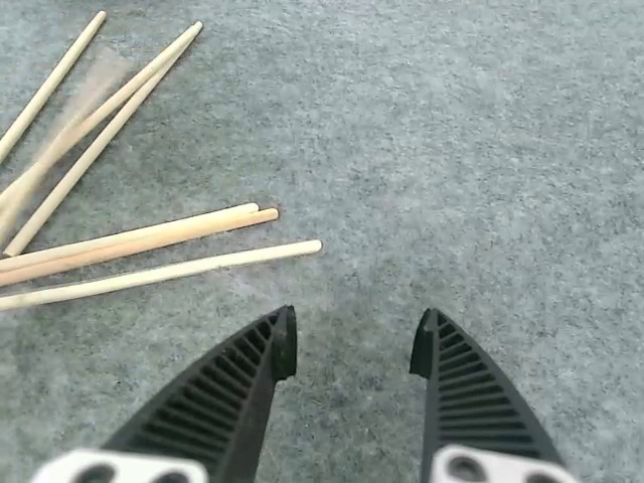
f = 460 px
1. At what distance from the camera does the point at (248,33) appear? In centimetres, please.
Estimated at 27.1 centimetres.
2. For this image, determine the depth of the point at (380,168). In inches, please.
Somewhere near 9.0 inches.
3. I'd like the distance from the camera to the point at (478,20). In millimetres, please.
Around 300 millimetres.
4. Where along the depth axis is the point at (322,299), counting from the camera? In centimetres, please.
Around 18.9 centimetres.
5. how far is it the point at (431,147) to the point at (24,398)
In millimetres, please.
I'd say 207 millimetres.
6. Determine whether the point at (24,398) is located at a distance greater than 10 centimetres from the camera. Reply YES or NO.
YES
